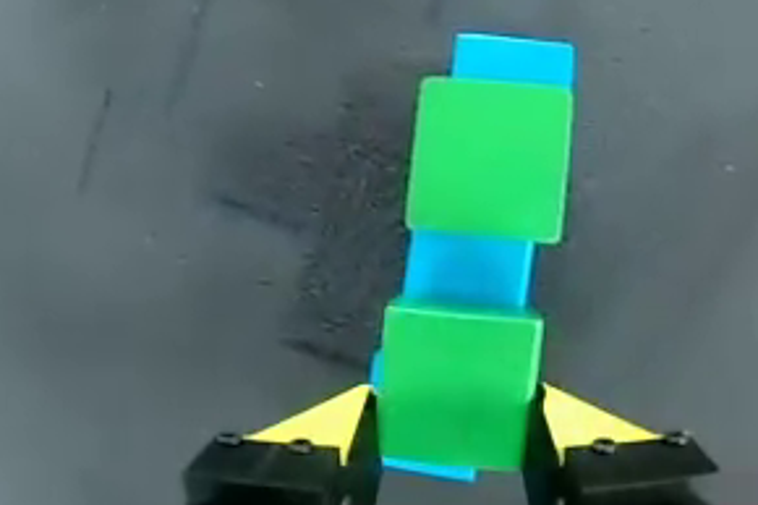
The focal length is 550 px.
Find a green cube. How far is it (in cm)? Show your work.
Location: (492, 139)
Endpoints: (414, 151), (568, 166)
Size in pixels = sqrt((568 - 414)^2 + (166 - 151)^2) = 155 px
Physical size ≈ 3.0 cm
Distance from the camera = focal length * physical size / size in pixels = 550 * 3.0 / 155 = 10.6 cm
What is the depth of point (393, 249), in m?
0.166
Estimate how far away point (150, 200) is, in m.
0.176
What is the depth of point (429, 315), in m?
0.103
